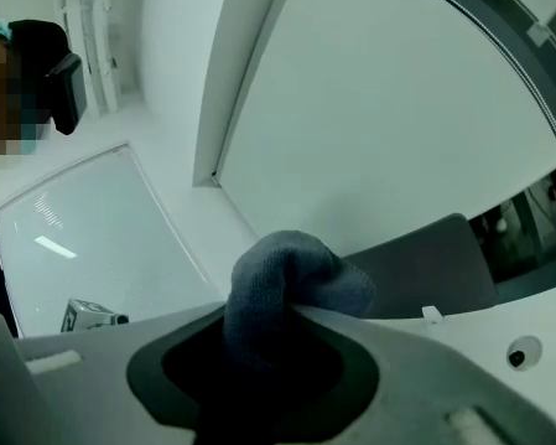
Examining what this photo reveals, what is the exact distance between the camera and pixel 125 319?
0.697 ft

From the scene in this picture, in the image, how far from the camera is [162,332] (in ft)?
0.202

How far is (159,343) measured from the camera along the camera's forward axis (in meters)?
0.055

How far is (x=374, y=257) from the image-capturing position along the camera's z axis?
1.279 ft

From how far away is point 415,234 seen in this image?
30.0 centimetres

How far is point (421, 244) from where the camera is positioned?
0.299 meters

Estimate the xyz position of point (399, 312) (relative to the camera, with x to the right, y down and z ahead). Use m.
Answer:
(0.316, 0.236, 0.420)

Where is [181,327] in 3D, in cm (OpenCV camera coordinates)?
(-4.1, 4.6, 6.9)

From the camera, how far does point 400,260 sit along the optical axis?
0.348 meters

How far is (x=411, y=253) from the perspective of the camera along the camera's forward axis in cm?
32.1

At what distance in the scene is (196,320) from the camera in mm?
78
